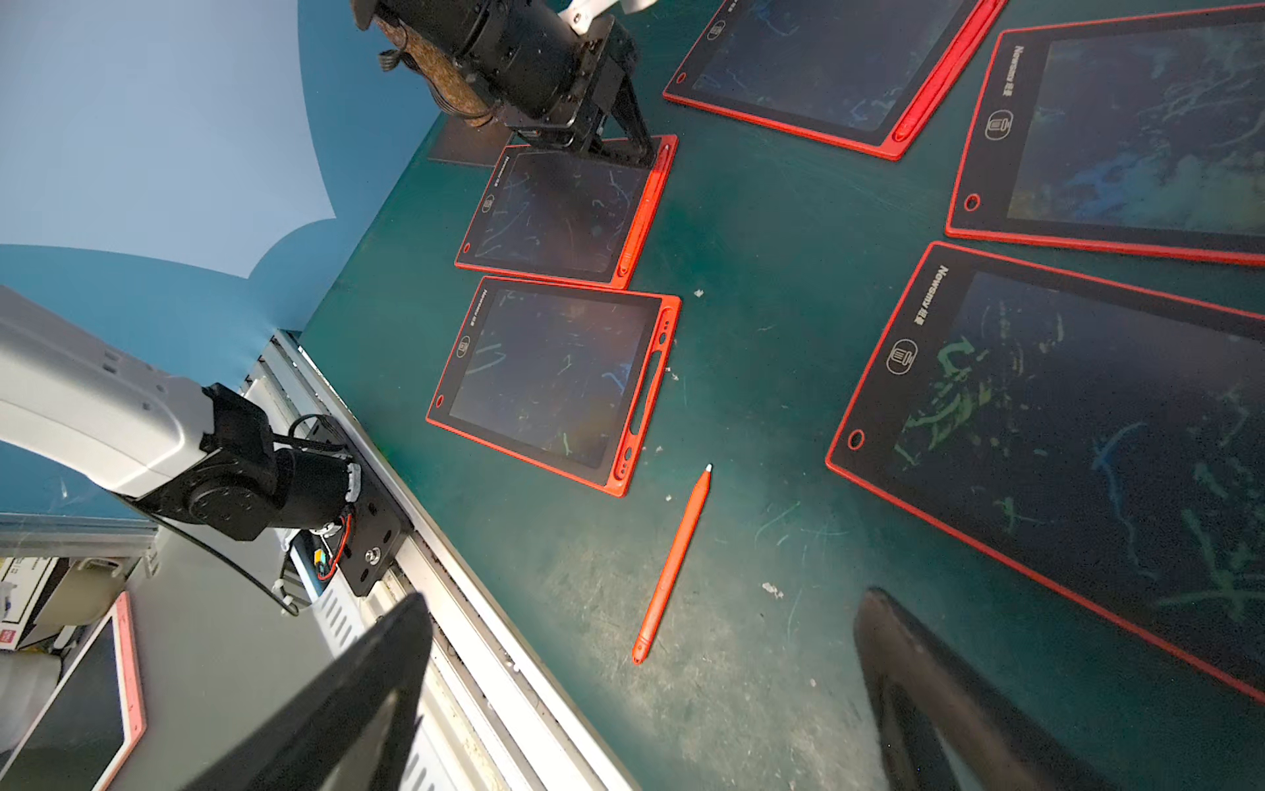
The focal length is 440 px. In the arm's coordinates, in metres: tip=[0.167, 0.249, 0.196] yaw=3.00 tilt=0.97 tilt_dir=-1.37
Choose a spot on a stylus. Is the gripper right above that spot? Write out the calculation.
Stylus: pixel (705, 482)
Spot straight below the gripper: (781, 600)
Offset right in the image ~ -0.038 m
Offset up in the image ~ 0.064 m
Image right, in the arm's axes = (cos(yaw), sin(yaw)) = (cos(3.00), sin(3.00)) = (-0.990, 0.141)
Image up, in the arm's axes = (-sin(yaw), cos(yaw)) = (-0.141, -0.990)
Move = offset right * image right + offset up * image up = -0.038 * (-0.990, 0.141) + 0.064 * (-0.141, -0.990) = (0.029, -0.069) m
Goal = tip + move = (0.167, 0.249) + (0.029, -0.069) = (0.196, 0.180) m
Distance to move = sqrt(0.029**2 + (-0.069)**2) = 0.075 m
Lined up (within 0.02 m)? 0.075 >= 0.02, so no
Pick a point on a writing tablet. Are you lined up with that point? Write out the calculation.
Writing tablet: pixel (1056, 413)
Spot straight below the gripper: (781, 600)
Offset right in the image ~ 0.144 m
Offset up in the image ~ 0.081 m
Image right, in the arm's axes = (cos(yaw), sin(yaw)) = (cos(3.00), sin(3.00)) = (-0.990, 0.141)
Image up, in the arm's axes = (-sin(yaw), cos(yaw)) = (-0.141, -0.990)
Move = offset right * image right + offset up * image up = 0.144 * (-0.990, 0.141) + 0.081 * (-0.141, -0.990) = (-0.154, -0.060) m
Goal = tip + move = (0.167, 0.249) + (-0.154, -0.060) = (0.013, 0.189) m
Distance to move = sqrt((-0.154)**2 + (-0.060)**2) = 0.165 m
Lined up (within 0.02 m)? 0.165 >= 0.02, so no
